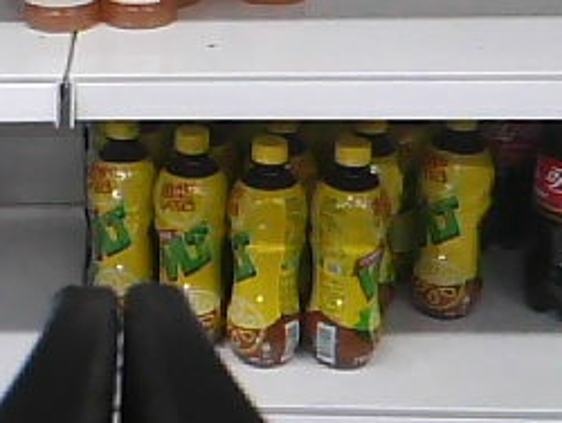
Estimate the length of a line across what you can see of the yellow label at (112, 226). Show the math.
Real span ≈ 5.4 cm
Opposite edges: (91, 226), (149, 226)
Span in pixels = 149 − 91 = 58 px
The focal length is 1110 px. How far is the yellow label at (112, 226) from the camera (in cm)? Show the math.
Depth = focal length × real span ÷ span in pixels = 1110 × 5.4 ÷ 58 = 103.3 cm
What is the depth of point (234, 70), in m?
0.838
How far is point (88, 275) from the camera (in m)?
1.136
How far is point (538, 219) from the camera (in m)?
1.037
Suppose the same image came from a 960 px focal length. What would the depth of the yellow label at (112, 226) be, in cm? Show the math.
Depth = focal length × real span ÷ span in pixels = 960 × 5.4 ÷ 58 = 89.4 cm
